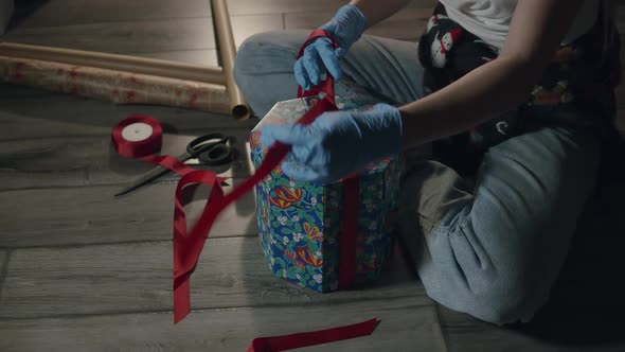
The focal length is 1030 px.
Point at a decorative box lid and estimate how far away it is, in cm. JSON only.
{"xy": [292, 117], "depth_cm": 144.9}
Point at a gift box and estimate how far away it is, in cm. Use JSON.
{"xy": [322, 215], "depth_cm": 142.1}
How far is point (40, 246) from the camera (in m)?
1.623
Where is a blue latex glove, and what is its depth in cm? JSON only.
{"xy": [337, 143], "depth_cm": 128.7}
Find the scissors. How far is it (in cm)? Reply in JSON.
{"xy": [194, 151], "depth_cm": 179.0}
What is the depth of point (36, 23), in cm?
228.5
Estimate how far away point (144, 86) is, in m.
1.948
